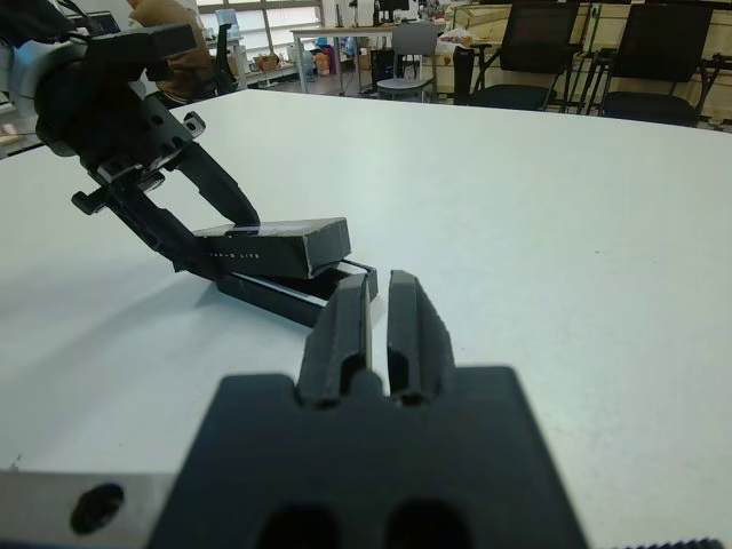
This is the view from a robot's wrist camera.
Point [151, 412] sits 0.161 m from the camera.
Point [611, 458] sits 0.131 m from the camera.
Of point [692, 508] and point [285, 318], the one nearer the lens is point [692, 508].
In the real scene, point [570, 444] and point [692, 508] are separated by 0.043 m, point to point.
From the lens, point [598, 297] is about 0.202 m away.
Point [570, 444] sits 0.137 m from the camera.
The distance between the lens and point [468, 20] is 2.098 m.
